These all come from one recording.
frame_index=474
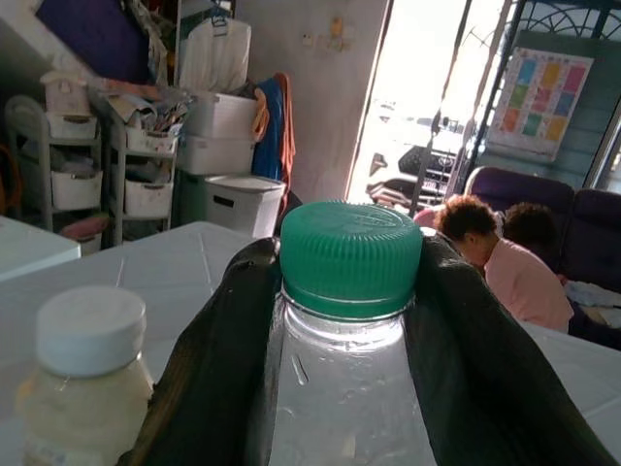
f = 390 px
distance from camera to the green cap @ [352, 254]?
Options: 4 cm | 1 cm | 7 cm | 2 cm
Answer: 7 cm
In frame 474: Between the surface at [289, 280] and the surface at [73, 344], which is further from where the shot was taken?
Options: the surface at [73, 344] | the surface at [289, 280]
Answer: the surface at [73, 344]
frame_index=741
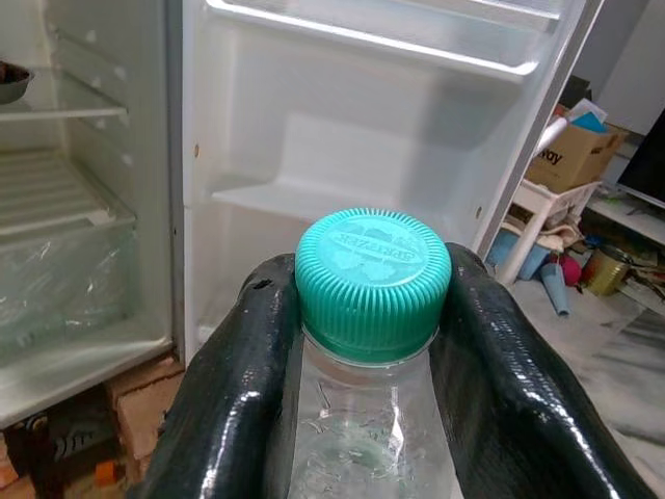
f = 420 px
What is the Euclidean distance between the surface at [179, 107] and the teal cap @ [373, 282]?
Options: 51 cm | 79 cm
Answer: 51 cm
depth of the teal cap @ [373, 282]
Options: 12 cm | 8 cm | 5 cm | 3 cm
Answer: 8 cm
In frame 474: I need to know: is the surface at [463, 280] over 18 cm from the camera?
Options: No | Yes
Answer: No
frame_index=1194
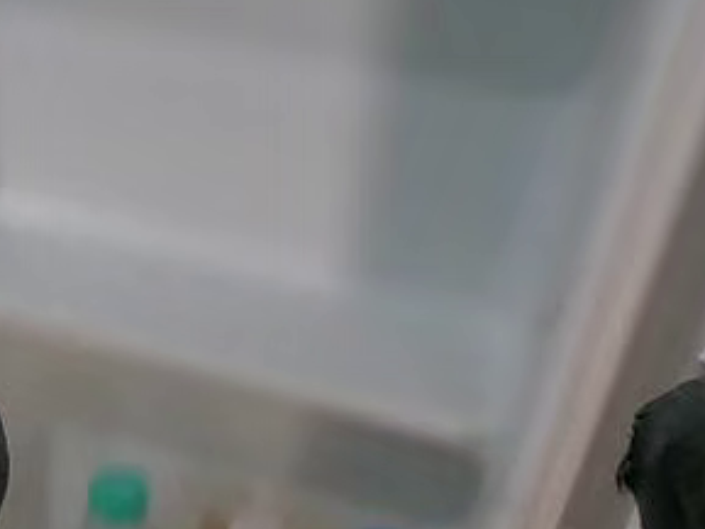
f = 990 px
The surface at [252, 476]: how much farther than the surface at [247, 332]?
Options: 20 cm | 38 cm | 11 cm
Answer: 11 cm
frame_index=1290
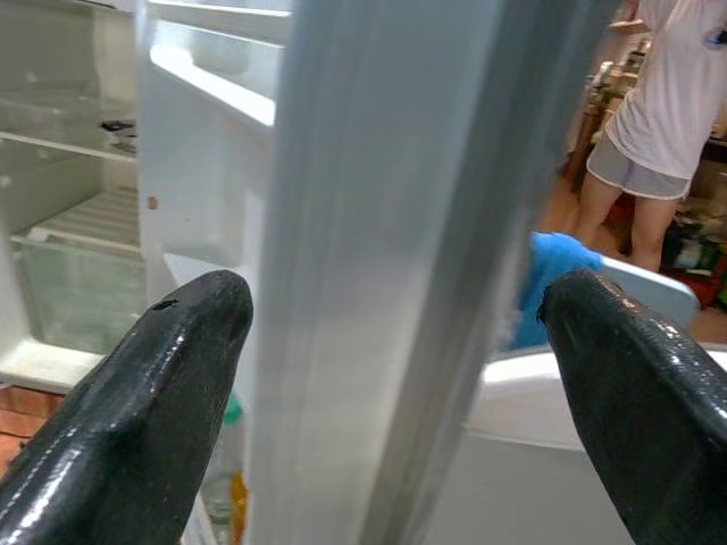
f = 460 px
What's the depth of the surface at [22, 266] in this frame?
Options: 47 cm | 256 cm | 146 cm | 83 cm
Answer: 83 cm
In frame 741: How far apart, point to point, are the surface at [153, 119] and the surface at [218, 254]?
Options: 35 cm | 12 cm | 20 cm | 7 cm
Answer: 20 cm
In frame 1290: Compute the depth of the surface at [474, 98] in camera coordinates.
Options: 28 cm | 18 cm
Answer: 18 cm
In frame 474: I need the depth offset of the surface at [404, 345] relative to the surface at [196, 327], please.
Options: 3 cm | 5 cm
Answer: 3 cm
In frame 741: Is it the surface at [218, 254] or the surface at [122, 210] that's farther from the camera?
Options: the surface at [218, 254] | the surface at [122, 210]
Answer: the surface at [122, 210]
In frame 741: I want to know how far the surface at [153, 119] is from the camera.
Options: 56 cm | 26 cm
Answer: 56 cm
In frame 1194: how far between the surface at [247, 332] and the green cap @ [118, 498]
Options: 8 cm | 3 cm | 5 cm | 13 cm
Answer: 13 cm
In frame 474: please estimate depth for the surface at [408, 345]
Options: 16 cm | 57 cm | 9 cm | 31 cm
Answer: 9 cm
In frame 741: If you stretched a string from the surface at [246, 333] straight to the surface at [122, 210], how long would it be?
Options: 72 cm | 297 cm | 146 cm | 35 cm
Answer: 72 cm
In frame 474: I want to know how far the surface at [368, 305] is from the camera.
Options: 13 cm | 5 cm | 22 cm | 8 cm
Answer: 8 cm
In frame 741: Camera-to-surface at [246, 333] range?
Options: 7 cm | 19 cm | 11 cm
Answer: 7 cm
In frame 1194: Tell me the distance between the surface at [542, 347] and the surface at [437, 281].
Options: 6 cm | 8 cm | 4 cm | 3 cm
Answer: 8 cm
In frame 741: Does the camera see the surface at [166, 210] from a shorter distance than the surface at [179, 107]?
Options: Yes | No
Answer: No
